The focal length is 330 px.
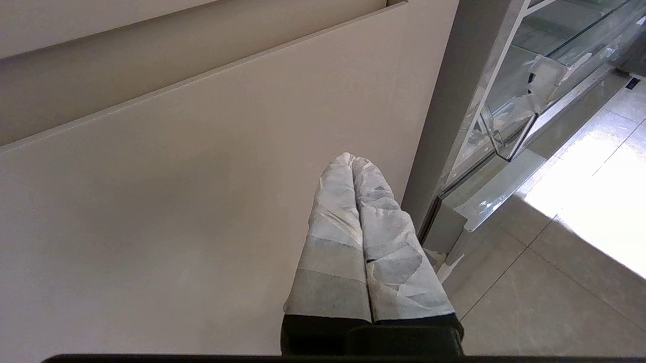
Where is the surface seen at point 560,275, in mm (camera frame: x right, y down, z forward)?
(849, 326, 1159)

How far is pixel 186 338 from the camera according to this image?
0.256 metres

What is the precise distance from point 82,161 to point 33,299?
7.3cm

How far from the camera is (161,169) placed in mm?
155

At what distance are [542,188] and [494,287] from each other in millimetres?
566

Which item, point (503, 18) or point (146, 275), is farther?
point (503, 18)

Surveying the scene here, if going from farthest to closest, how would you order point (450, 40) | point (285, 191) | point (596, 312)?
point (596, 312) → point (450, 40) → point (285, 191)

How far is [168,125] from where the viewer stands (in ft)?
0.479

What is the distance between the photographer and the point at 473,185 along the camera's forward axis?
1.521ft

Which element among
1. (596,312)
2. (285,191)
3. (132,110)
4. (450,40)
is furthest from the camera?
(596,312)

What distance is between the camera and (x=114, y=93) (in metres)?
0.131

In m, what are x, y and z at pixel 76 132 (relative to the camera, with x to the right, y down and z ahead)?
(-0.091, -0.019, 0.123)

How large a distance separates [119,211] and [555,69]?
38.7cm

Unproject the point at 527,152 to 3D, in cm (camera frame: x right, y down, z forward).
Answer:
(32.2, -4.9, 51.4)

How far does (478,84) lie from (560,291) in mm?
1145

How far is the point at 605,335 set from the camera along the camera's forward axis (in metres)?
1.028

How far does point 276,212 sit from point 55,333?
0.138 meters

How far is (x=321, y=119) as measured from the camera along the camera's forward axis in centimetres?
21.3

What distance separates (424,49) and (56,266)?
0.258 metres

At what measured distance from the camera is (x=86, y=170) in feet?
0.434

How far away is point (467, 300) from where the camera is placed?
111.0 cm

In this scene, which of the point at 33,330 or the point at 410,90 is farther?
the point at 410,90

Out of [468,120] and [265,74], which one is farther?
[468,120]
